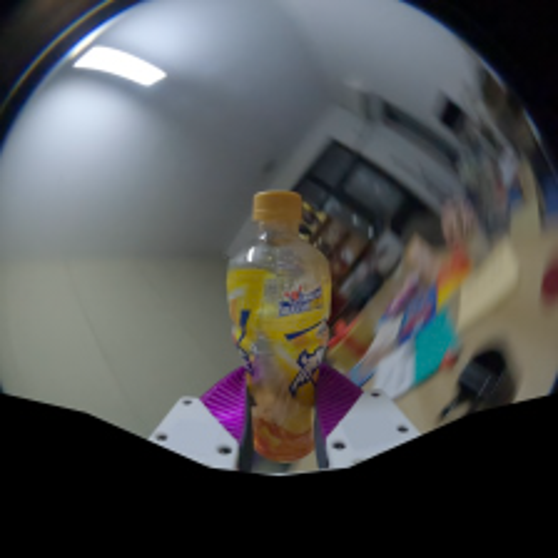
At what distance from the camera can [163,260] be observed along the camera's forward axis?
8.895ft

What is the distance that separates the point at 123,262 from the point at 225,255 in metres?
2.150

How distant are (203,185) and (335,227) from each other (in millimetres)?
1990

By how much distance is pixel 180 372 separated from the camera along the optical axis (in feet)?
5.236

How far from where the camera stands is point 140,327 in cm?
167.4

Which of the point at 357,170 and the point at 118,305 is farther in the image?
the point at 357,170

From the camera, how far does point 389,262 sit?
8.828ft

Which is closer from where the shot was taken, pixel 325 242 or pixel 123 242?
pixel 123 242

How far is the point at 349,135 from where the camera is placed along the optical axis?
121.73 inches

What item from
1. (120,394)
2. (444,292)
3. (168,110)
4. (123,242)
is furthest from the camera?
(123,242)

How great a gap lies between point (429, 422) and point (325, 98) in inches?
165.87

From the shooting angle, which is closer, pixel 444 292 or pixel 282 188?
pixel 444 292

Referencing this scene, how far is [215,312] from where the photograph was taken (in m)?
2.582

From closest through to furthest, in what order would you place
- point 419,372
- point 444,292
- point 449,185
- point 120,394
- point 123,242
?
point 419,372
point 444,292
point 120,394
point 123,242
point 449,185

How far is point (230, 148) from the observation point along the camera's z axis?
7.832 feet

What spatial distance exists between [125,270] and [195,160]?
1.511m

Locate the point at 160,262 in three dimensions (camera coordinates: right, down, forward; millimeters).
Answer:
(-1601, -207, 2635)

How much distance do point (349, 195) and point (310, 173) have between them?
797 mm

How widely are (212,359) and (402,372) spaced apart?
189.1 centimetres

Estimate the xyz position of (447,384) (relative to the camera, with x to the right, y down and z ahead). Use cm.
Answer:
(28.9, 18.4, 25.0)

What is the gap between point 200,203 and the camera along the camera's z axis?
8.897ft

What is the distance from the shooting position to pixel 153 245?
8.239 feet

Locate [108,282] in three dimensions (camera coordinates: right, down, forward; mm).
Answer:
(-1783, 49, 1745)
